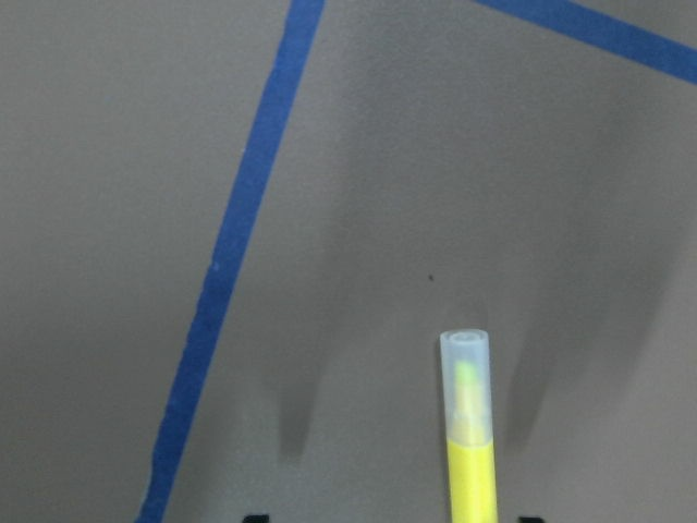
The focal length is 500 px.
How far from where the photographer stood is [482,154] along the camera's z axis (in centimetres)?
16.4

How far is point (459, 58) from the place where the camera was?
15.9 centimetres

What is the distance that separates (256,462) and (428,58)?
14.8cm

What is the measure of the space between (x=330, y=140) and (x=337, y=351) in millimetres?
71

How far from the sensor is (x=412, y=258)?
16.8 cm

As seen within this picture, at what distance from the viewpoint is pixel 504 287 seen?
17.0cm

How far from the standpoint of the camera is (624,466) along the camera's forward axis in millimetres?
180

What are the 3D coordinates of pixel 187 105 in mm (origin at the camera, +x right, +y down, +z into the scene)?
(-51, -49, 159)

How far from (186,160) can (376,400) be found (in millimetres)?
102

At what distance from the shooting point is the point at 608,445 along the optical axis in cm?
17.9

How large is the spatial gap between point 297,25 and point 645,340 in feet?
0.515

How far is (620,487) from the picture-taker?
18.1 cm

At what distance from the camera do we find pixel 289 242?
166mm

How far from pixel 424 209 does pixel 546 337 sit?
0.061 m

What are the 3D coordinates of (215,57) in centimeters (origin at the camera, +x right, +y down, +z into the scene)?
(-4.2, -6.4, 15.8)

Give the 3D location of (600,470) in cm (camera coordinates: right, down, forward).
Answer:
(9.0, 7.6, 18.0)

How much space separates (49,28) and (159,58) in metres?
0.035

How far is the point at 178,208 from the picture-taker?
0.537 feet
